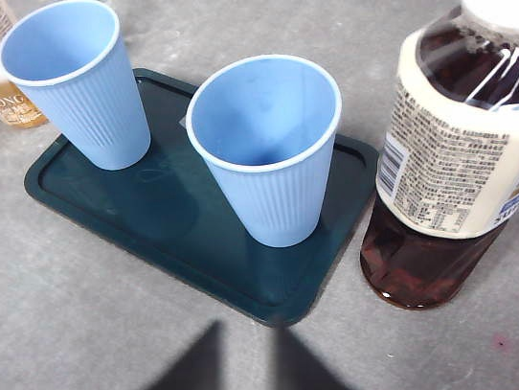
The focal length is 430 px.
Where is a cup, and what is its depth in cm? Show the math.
Location: (63, 53)
Edges: (50, 118), (124, 46)
Size in the image = sqrt((124 - 50)**2 + (118 - 46)**2) = 103 px
True size ~ 7.2 cm
Distance = focal length * true size / size in the image = 430 * 7.2 / 103 = 30.1 cm
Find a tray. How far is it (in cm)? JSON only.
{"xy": [162, 208], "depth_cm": 34.0}
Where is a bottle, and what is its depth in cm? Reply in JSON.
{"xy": [462, 160], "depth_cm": 15.1}
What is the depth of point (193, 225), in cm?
32.7
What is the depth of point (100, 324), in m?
0.304
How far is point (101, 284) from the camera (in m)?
0.319
